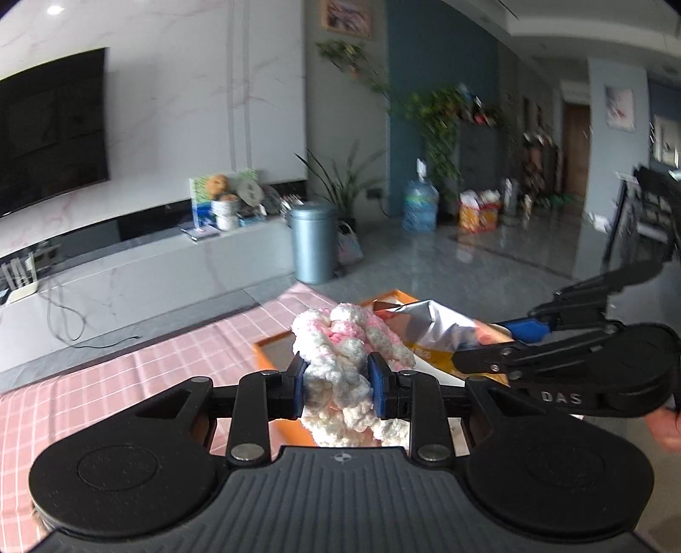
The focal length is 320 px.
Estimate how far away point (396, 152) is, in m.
2.311
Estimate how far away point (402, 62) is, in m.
2.053
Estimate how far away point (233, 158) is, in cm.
158.5
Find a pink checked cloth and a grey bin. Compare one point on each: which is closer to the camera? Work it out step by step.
Pink checked cloth: at (190, 356), depth: about 46.3 cm
Grey bin: at (313, 223), depth: about 153.3 cm
Compare the depths: 46.3 < 153.3
Closer to the camera: pink checked cloth
